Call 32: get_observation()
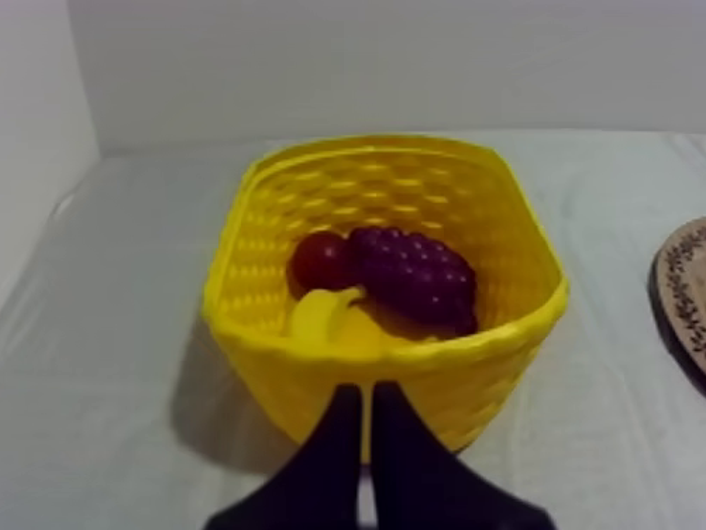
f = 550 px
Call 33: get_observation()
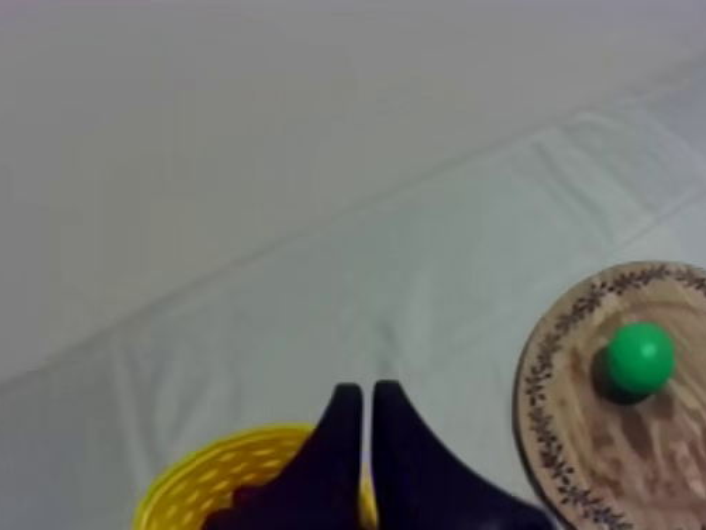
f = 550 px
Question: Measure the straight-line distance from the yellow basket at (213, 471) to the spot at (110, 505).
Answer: 20.2 cm

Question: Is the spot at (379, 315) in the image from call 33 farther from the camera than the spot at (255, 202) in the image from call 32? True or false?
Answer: true

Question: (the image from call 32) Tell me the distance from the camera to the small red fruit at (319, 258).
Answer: 40.3 cm

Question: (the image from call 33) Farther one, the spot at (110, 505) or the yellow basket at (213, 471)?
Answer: the spot at (110, 505)

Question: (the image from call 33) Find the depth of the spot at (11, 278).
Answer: 52.0 cm

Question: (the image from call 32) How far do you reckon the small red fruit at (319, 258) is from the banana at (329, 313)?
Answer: 5.2 cm

